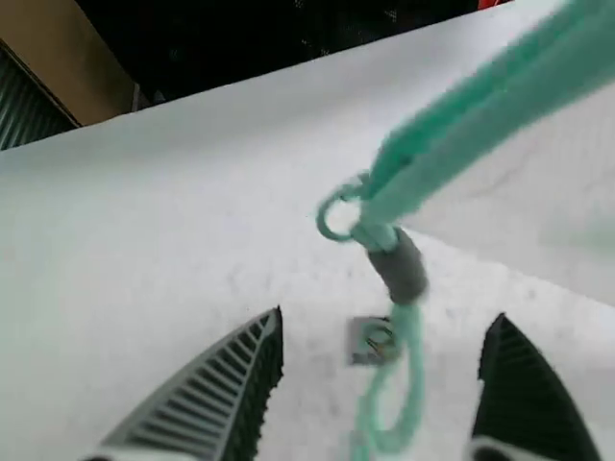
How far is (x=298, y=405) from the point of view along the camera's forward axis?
24.0cm

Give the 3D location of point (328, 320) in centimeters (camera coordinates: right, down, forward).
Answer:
(1.2, 5.3, 26.8)

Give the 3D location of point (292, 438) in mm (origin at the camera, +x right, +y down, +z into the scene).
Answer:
(-9, 108, 231)

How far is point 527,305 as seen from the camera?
25.0 cm

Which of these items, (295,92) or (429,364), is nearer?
(429,364)

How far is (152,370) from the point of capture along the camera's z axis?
271 mm

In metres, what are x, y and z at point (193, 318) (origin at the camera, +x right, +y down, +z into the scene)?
(-0.076, 0.055, 0.287)

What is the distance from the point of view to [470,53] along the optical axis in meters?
0.408

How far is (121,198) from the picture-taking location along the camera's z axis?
376 mm

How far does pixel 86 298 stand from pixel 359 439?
0.216m

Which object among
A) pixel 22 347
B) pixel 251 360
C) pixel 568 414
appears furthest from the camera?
pixel 22 347

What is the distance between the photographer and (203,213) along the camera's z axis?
346 mm

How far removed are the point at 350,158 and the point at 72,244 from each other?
0.235m

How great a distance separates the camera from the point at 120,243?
0.343 m

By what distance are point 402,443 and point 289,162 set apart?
22.8 centimetres

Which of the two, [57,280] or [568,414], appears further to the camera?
[57,280]

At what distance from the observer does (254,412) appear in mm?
100

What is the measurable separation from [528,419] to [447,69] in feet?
1.234

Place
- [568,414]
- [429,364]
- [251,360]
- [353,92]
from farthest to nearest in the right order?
[353,92]
[429,364]
[251,360]
[568,414]

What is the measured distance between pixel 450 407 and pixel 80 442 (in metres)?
0.209

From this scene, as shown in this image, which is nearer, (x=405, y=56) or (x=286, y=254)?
(x=286, y=254)

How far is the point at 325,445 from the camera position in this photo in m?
0.225

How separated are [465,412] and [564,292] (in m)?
0.092
